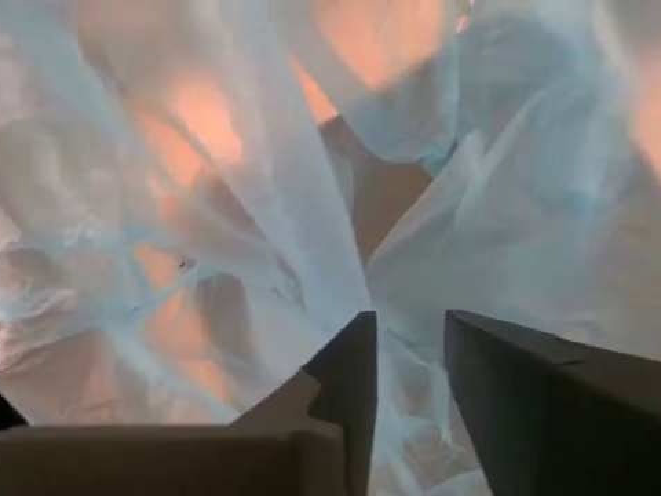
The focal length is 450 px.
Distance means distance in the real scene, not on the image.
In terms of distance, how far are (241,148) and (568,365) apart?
14.6cm

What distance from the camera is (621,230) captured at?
144 mm

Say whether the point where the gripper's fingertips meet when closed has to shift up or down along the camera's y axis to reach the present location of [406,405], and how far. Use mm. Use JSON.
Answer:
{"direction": "down", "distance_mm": 38}

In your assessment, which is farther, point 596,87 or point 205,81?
point 205,81

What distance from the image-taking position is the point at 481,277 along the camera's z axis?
157 millimetres

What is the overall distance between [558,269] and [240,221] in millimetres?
121

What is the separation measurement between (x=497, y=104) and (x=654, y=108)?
0.051 metres

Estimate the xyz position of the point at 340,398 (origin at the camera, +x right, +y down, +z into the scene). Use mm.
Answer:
(2, 23, 67)

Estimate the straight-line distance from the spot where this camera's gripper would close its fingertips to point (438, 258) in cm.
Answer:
5.7

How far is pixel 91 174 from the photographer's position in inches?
7.58

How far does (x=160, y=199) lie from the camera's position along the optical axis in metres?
0.188

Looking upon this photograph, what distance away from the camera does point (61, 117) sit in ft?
0.621

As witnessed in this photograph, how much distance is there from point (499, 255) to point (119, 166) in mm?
156

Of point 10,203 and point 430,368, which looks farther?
point 10,203

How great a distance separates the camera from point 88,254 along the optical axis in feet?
0.639

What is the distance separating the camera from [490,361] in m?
0.074

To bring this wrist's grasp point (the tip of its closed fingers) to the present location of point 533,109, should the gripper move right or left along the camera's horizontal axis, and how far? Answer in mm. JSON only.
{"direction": "right", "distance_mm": 49}

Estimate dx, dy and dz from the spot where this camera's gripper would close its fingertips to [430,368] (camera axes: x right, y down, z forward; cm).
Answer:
(1.7, 2.5, 5.1)

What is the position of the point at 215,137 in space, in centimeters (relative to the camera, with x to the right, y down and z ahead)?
(-4.5, -4.4, 18.1)

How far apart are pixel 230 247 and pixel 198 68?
72mm

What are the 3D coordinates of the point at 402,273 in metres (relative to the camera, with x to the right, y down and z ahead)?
(0.027, 0.009, 0.162)

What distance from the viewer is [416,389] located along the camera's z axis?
0.523ft

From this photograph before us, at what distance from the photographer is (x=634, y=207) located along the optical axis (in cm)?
14.2

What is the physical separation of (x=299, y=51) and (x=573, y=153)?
0.105m

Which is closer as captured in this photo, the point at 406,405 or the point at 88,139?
the point at 406,405
